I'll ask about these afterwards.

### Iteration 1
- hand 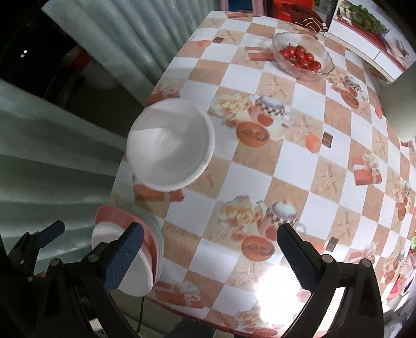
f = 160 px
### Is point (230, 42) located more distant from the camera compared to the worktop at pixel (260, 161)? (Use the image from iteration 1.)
yes


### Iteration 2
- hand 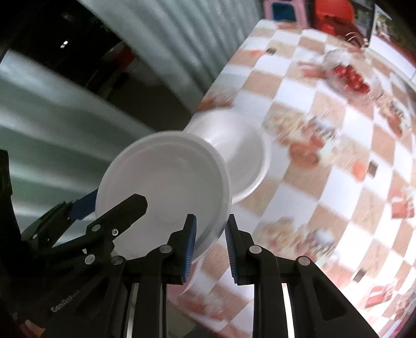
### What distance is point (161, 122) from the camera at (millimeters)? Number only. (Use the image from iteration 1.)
231

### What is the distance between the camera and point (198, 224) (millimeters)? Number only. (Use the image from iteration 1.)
242

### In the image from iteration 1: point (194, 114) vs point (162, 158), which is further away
point (162, 158)

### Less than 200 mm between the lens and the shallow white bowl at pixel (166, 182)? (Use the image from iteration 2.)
yes

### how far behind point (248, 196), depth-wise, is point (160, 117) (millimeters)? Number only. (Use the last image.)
845

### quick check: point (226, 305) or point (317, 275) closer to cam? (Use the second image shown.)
point (317, 275)

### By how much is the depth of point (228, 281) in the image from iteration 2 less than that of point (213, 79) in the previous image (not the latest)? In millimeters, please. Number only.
46

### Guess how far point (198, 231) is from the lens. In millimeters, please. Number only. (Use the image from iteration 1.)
241

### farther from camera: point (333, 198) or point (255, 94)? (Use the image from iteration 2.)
point (255, 94)

